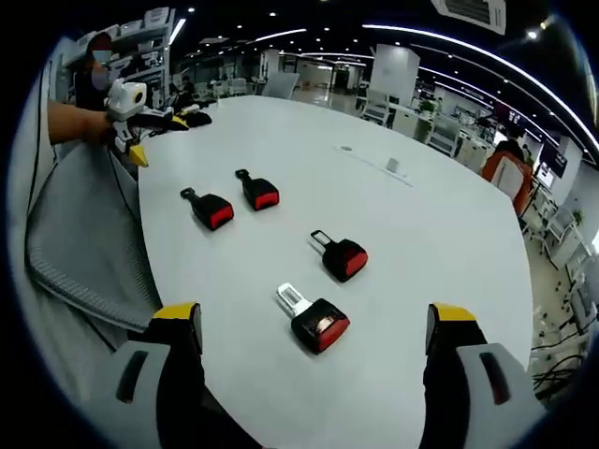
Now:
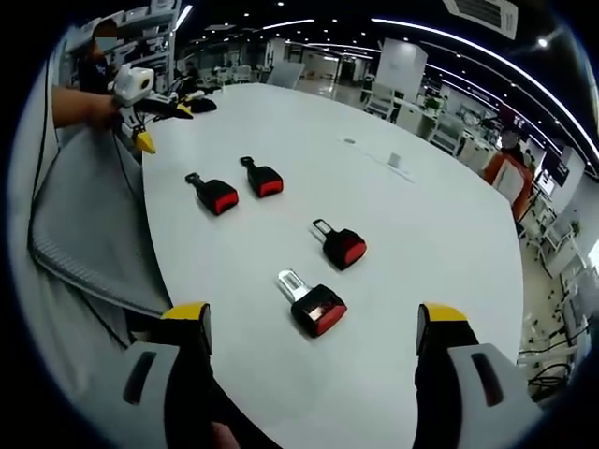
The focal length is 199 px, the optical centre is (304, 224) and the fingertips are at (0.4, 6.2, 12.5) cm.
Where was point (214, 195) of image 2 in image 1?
[209, 209]
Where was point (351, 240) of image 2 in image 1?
[351, 251]
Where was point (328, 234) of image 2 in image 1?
[327, 245]
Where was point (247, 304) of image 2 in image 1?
[245, 321]
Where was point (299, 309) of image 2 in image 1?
[299, 324]
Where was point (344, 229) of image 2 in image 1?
[344, 239]
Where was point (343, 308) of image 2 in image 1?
[346, 322]
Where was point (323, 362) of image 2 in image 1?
[326, 378]
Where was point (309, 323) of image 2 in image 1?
[310, 339]
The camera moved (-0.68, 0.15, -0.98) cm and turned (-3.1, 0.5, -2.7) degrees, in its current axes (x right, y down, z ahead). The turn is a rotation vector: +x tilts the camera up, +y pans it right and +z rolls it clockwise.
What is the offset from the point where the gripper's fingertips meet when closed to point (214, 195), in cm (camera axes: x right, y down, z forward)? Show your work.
In image 1: (209, 209)
Lens distortion: small
Corrected for the turn = (209, 209) rotated by (3.1, -0.5, 2.7) degrees = (207, 193)
Parallax in x = 207 − 214 = -7 px, too small to triangulate
Depth by eye ≈ 30.3 cm
Right of the camera ≈ -14.8 cm
Down from the camera ≈ -4.9 cm
From the fingertips = (right, down, depth) − fingertips = (-14.8, -4.9, 30.3) − (0.4, 6.2, 12.5) = (-15.2, -11.1, 17.8) cm
Between the fingers? no
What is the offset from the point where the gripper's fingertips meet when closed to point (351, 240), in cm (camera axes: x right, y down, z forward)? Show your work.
In image 1: (351, 251)
Lens distortion: small
Corrected for the turn = (351, 251) rotated by (3.1, -0.5, 2.7) degrees = (348, 242)
Parallax in x = 348 − 351 = -3 px, too small to triangulate
Depth by eye ≈ 28.1 cm
Right of the camera ≈ 6.8 cm
Down from the camera ≈ 2.4 cm
From the fingertips = (right, down, depth) − fingertips = (6.8, 2.4, 28.1) − (0.4, 6.2, 12.5) = (6.4, -3.8, 15.6) cm
Between the fingers? no
